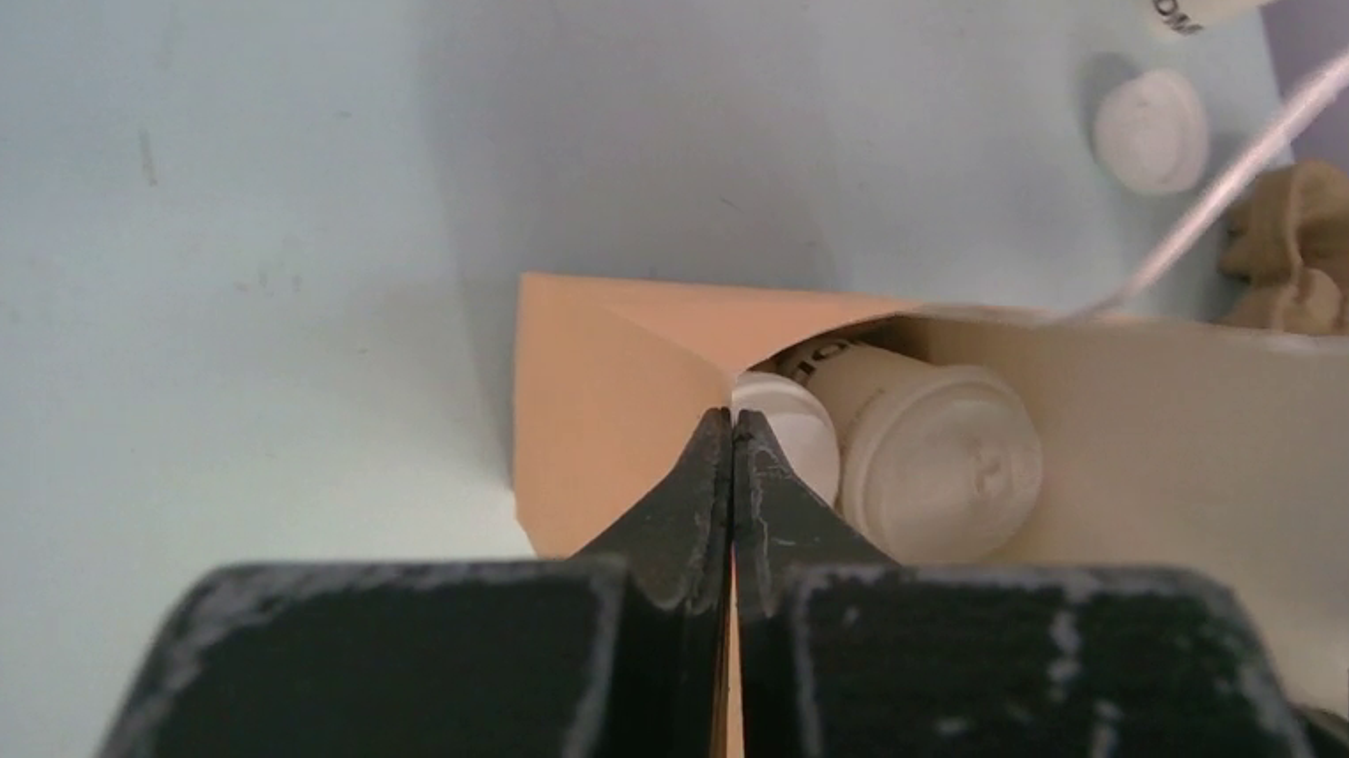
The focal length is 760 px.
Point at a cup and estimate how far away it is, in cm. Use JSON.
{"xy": [939, 440], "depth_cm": 30.5}
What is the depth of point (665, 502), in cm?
9.6
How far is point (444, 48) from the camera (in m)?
0.398
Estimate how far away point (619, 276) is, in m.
0.421
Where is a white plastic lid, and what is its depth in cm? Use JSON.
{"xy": [1153, 121], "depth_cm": 57.3}
